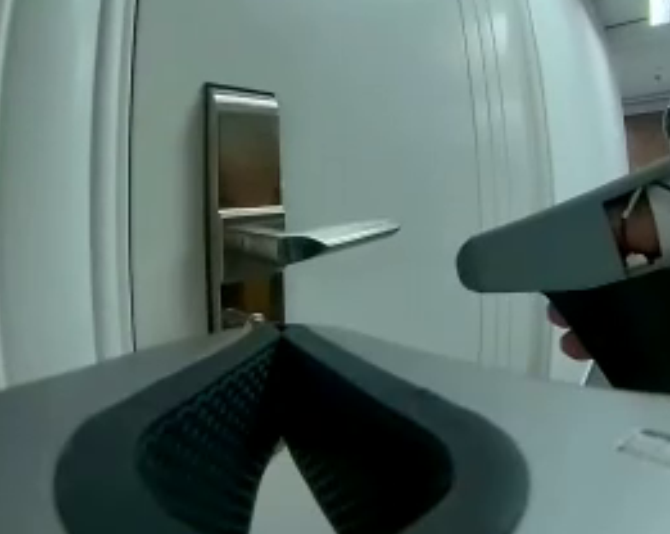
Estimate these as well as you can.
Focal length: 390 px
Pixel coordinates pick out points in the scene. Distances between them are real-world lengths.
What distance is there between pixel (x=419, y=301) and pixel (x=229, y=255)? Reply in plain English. A straight line from pixel (x=419, y=301) to pixel (x=229, y=255) would be 30 cm long.
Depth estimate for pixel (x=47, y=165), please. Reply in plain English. The image puts pixel (x=47, y=165) at a depth of 18 cm.
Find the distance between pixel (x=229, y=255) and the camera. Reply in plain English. The depth of pixel (x=229, y=255) is 29 cm.
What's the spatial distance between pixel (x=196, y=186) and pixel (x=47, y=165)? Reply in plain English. Pixel (x=47, y=165) lies at a distance from pixel (x=196, y=186) of about 11 cm.
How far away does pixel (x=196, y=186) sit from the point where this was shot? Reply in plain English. Measured from the camera, pixel (x=196, y=186) is 27 cm away.
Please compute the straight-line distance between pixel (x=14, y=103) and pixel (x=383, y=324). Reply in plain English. Pixel (x=14, y=103) and pixel (x=383, y=324) sit about 42 cm from each other.
